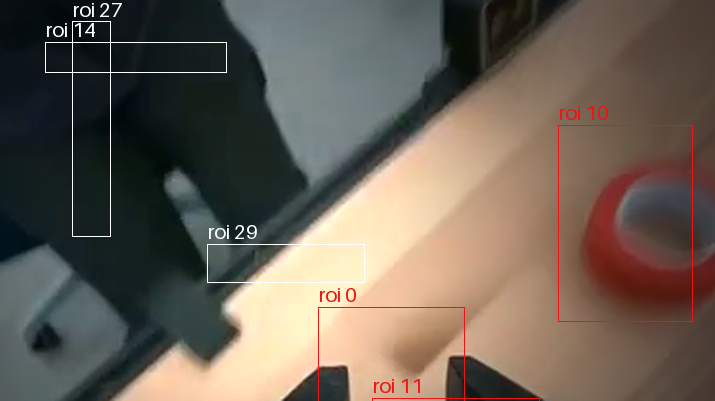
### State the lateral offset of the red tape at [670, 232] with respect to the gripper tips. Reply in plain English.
Probably 137 mm right.

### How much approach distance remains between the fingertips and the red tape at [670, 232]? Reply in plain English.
About 166 mm.

